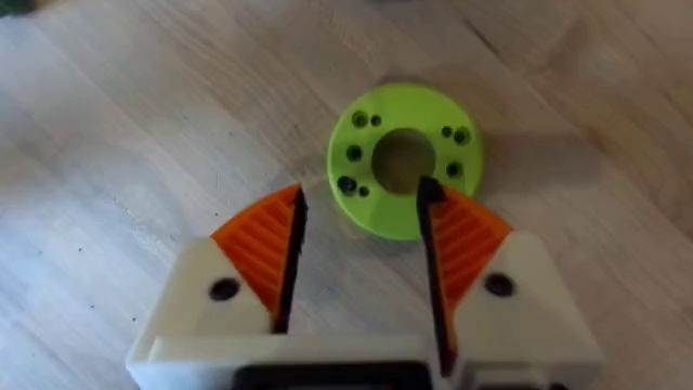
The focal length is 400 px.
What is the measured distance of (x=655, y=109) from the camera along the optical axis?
23.5cm

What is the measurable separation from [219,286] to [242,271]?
1.3cm

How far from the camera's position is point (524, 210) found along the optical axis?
243 millimetres

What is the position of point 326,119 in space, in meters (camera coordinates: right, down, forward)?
(-0.015, -0.043, 0.244)

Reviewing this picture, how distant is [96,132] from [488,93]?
246 millimetres

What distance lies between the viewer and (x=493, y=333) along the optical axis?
0.126m

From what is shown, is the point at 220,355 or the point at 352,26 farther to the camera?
the point at 352,26

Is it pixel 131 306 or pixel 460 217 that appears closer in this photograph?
pixel 460 217

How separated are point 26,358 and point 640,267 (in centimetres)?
40.1

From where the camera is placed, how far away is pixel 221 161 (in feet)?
0.818

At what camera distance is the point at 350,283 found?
9.90 inches

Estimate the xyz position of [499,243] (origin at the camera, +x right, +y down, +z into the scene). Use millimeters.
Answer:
(61, 22, 164)

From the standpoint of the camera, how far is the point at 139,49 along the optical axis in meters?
0.246

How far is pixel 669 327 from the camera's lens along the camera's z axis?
24.5 centimetres

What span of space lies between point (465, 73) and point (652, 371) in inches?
8.63

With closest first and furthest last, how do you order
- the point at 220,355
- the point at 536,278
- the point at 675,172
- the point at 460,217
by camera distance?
the point at 220,355 → the point at 536,278 → the point at 460,217 → the point at 675,172

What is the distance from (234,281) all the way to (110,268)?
0.505 feet

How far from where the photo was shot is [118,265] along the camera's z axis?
0.845 feet

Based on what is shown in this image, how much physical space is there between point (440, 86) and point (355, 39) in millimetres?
58

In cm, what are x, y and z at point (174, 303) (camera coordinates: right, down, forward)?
(-6.2, 4.0, 13.9)

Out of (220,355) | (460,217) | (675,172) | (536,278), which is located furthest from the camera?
(675,172)

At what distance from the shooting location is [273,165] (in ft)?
0.813
